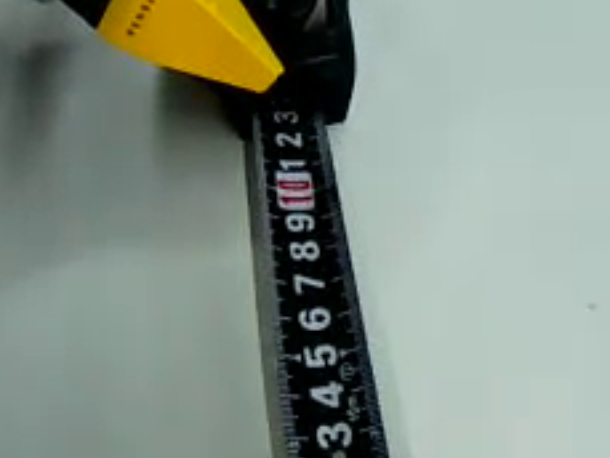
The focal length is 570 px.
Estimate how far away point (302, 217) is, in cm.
14.6
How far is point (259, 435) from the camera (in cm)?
13.7
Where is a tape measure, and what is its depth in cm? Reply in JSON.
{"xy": [328, 422], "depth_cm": 12.0}
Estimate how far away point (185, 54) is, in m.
0.135
